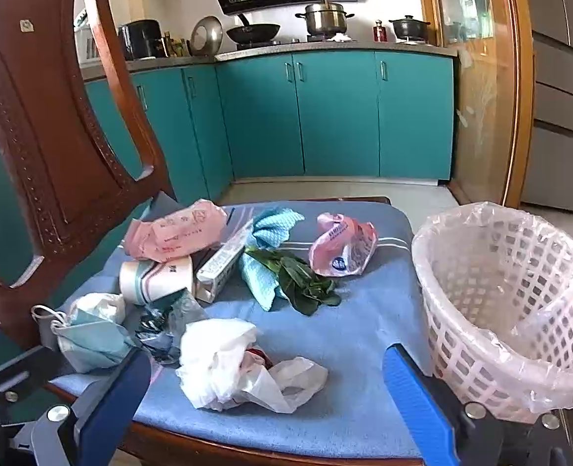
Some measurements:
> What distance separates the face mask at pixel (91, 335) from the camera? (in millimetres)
230 millimetres
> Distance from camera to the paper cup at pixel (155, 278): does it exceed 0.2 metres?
Yep
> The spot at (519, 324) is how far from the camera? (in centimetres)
32.3 centimetres
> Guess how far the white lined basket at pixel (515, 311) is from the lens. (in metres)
0.351 metres
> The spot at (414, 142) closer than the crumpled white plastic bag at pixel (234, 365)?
Nope
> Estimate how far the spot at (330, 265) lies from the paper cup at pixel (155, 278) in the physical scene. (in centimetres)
19.4 centimetres
